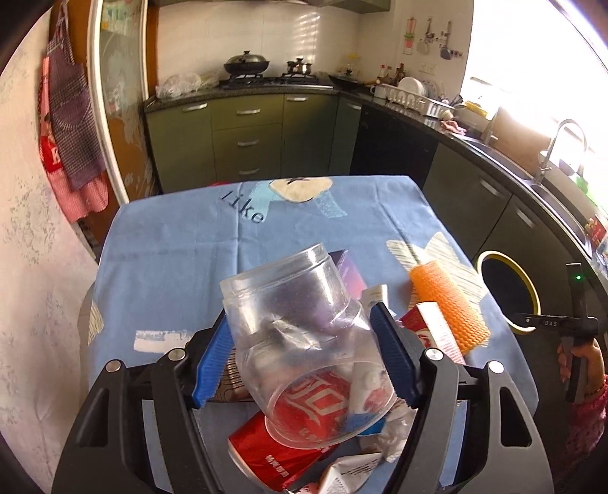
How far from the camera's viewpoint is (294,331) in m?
0.098

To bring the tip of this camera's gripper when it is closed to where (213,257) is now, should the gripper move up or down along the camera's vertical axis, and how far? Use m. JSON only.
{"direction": "up", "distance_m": 0.024}

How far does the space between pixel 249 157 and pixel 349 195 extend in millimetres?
1241

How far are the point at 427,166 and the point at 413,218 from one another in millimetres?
686

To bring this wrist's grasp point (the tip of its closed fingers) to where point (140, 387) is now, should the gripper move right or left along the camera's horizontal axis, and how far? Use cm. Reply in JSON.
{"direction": "left", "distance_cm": 5.4}

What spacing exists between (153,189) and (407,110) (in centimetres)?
158.8

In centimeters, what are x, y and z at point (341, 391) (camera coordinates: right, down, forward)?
(2.0, 7.1, 10.1)

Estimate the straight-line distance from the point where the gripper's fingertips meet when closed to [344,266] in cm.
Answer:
8.8

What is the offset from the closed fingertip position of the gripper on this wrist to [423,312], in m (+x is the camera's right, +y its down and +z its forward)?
(0.122, 0.028, 0.075)

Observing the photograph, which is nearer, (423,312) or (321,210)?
(423,312)

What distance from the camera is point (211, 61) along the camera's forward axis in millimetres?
1244

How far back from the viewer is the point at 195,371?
6.4 cm

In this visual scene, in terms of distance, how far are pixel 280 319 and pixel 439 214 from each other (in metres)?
1.059

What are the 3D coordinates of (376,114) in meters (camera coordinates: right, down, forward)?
(0.418, -0.757, 1.104)

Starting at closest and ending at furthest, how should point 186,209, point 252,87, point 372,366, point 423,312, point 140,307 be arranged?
point 372,366 → point 423,312 → point 140,307 → point 186,209 → point 252,87

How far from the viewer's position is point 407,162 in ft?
3.333

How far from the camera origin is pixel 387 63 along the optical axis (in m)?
1.305

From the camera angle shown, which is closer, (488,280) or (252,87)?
(488,280)

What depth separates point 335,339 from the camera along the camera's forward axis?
0.328 ft

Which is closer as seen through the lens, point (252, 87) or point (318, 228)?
point (318, 228)

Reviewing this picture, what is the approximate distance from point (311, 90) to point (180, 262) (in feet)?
4.786

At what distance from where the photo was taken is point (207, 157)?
1.342 meters

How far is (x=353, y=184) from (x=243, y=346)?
409 mm

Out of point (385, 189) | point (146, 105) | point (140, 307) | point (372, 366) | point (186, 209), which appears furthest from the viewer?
point (146, 105)

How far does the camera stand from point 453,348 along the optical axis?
0.184 meters

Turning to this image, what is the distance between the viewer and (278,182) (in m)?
0.416

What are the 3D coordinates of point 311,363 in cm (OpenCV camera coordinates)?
(0.4, 5.0, 9.4)
